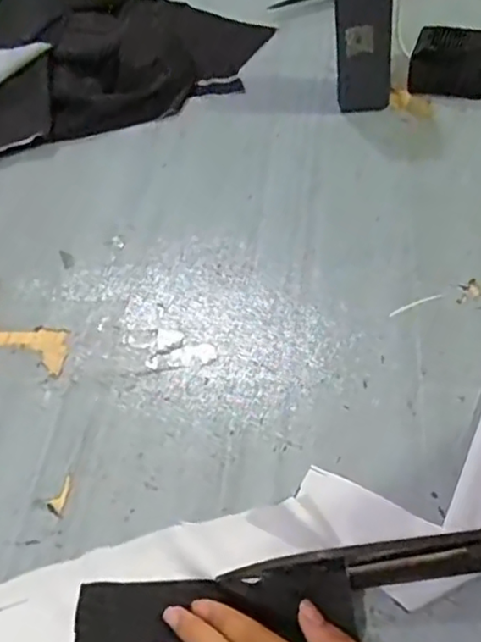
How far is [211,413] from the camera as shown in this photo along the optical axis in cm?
42.2

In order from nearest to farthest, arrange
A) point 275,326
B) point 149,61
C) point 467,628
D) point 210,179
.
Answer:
point 467,628
point 275,326
point 210,179
point 149,61

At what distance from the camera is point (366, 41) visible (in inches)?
21.37

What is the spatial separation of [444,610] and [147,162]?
445 millimetres

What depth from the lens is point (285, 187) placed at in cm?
55.8

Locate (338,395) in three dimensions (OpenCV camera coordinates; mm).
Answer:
(66, 50, 418)

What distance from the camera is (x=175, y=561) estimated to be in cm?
36.3

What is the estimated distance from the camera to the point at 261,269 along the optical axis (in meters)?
0.50

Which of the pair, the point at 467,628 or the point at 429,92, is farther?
the point at 429,92

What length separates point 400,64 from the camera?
23.38 inches

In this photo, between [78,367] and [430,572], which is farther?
[78,367]

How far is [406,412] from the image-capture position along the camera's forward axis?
1.326 ft

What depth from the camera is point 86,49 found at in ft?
2.18

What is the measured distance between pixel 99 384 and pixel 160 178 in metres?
0.22

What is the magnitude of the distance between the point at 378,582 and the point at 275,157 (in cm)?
38.4

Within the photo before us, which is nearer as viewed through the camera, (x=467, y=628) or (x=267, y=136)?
(x=467, y=628)

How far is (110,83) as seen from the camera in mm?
657

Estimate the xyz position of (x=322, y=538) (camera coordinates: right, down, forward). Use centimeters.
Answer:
(4.6, 12.3, 35.1)

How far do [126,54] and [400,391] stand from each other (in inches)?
18.56

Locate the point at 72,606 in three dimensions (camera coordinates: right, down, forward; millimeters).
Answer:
(-95, 161, 359)

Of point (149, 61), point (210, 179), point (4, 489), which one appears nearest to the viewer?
point (4, 489)

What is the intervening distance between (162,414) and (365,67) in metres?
0.37

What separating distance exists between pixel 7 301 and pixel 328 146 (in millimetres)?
315
